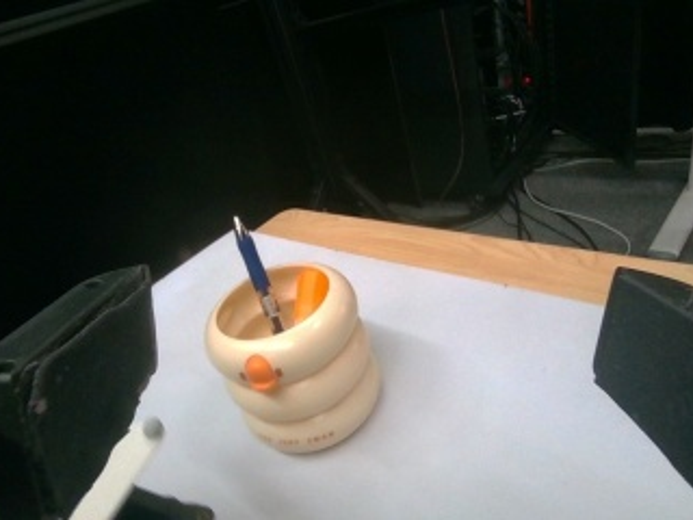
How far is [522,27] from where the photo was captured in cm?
179.5

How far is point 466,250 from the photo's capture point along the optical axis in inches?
19.95

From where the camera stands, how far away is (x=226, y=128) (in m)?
1.387

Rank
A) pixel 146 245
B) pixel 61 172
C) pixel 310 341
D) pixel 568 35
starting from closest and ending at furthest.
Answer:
pixel 310 341
pixel 61 172
pixel 146 245
pixel 568 35

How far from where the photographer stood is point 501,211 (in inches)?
68.56

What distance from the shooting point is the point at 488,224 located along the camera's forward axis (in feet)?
5.546

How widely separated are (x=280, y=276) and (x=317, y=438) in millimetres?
115

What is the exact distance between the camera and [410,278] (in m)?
0.456

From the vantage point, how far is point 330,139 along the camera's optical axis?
1606 millimetres

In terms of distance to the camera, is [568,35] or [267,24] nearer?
[267,24]

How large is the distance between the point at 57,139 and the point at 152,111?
0.823ft

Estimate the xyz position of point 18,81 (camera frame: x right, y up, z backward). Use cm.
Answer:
(-69.5, 37.9, -96.0)

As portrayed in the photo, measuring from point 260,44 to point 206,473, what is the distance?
1382 mm

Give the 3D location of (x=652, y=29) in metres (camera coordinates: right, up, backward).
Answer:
(1.022, 0.771, -1.606)

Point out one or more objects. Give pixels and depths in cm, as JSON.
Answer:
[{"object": "holder", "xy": [302, 369], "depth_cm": 27.3}, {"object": "pen", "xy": [252, 265], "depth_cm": 32.4}]

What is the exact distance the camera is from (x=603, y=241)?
144.1cm

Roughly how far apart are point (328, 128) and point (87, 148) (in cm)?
76.7

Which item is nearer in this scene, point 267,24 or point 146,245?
point 146,245
